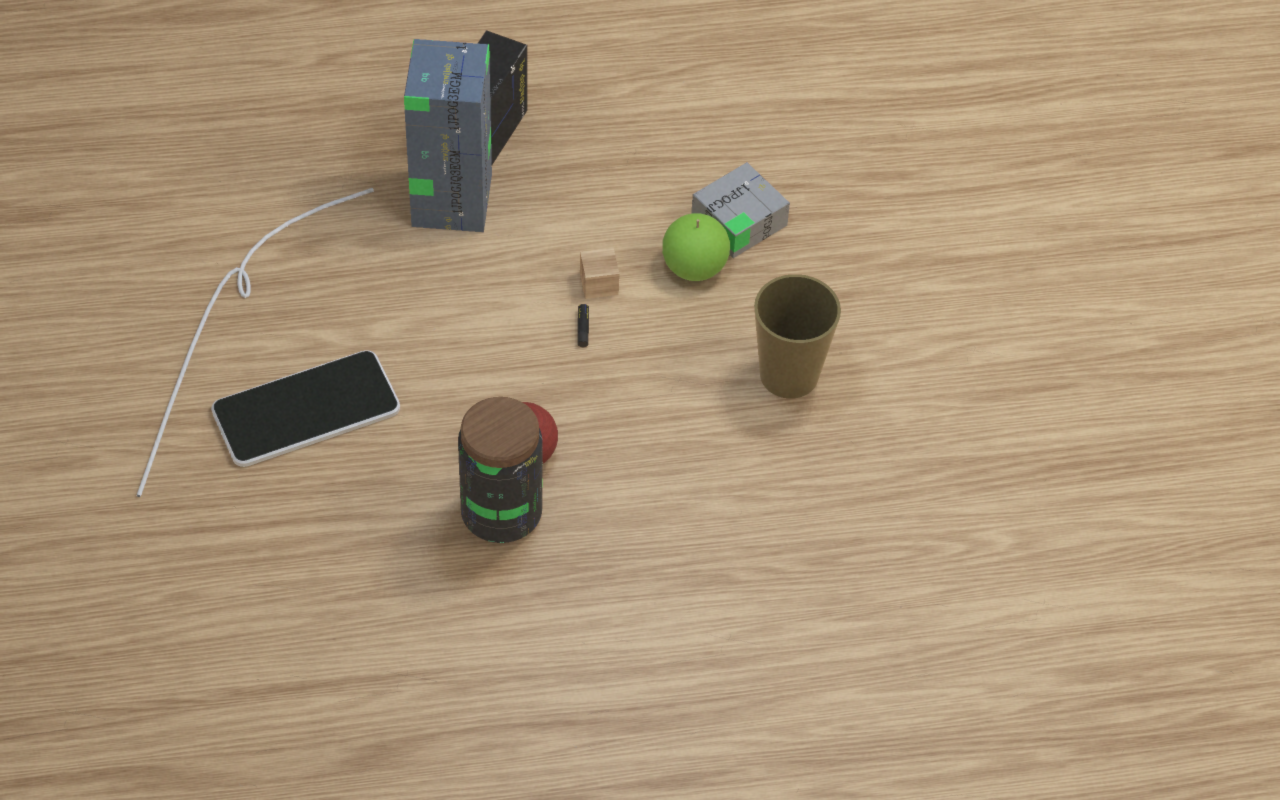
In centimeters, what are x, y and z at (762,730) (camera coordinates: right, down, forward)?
(10.4, 28.0, 229.9)

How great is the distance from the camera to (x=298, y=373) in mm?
2494

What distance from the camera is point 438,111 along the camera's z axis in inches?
97.34

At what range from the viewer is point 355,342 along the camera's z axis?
8.290ft

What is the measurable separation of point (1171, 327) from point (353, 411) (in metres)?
0.773

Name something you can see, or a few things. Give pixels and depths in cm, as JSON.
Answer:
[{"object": "cup", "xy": [794, 332], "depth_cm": 251.2}, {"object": "box", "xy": [743, 207], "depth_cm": 259.1}]

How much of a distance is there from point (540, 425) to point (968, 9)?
71.8cm

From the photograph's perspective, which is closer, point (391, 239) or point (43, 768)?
point (43, 768)

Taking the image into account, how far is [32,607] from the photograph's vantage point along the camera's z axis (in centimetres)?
234.9

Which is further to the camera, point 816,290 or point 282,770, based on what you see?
point 816,290

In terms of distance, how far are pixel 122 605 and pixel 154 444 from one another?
0.168 metres

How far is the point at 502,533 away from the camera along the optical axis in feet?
7.817

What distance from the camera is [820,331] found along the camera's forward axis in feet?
8.171

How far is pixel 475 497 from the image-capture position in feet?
7.705

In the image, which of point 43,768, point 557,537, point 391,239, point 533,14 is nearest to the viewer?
point 43,768

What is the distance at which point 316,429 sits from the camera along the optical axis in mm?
2458

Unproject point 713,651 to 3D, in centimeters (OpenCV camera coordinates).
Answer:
(6.3, 21.7, 234.3)

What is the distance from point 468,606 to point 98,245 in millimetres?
539
